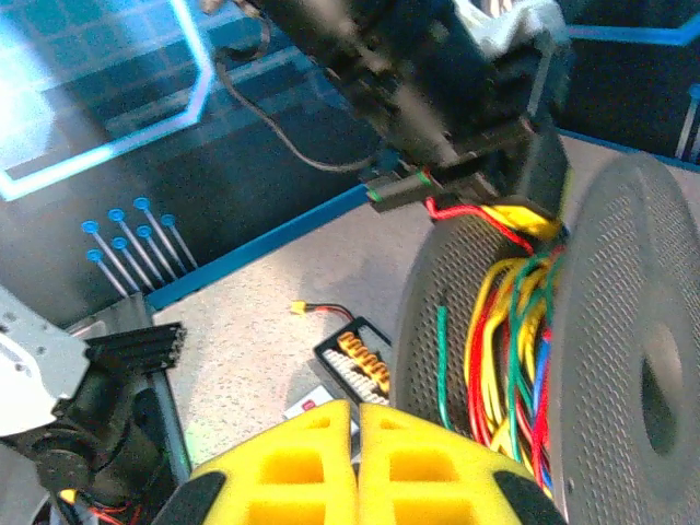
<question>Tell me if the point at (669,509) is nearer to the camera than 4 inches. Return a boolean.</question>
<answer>false</answer>
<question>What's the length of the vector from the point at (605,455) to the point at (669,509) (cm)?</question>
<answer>5.7 centimetres</answer>
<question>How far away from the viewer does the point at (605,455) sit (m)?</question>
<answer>0.126 metres</answer>
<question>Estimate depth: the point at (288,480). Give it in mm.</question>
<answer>74 millimetres</answer>
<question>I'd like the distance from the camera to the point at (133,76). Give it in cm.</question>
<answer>51.9 centimetres</answer>
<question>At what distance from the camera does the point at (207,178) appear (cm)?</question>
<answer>62.2 centimetres</answer>
